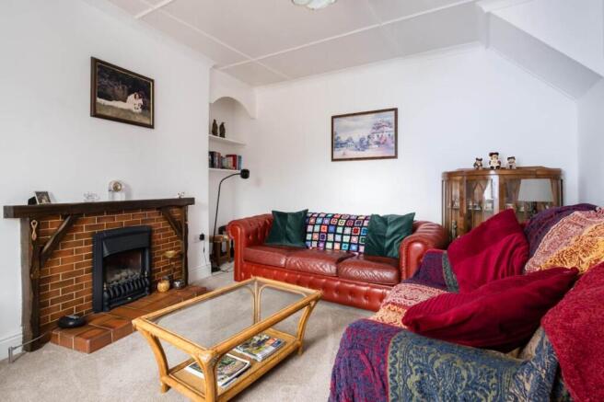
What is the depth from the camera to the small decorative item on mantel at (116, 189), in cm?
224.3
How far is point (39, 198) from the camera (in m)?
1.79
